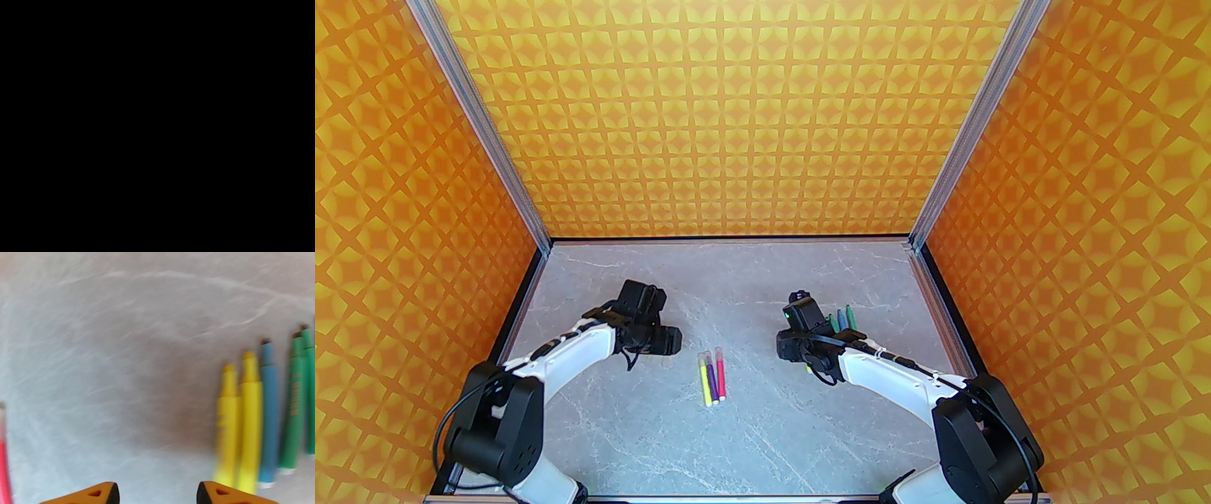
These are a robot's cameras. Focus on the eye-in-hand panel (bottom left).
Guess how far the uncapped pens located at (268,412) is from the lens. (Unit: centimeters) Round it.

15 cm.

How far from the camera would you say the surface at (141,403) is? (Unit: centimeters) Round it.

17 cm.

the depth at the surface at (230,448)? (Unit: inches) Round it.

6 in.

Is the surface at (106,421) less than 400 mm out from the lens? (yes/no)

Yes.

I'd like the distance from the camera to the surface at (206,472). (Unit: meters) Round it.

0.16 m.

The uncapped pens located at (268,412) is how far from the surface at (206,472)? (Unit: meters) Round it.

0.07 m.

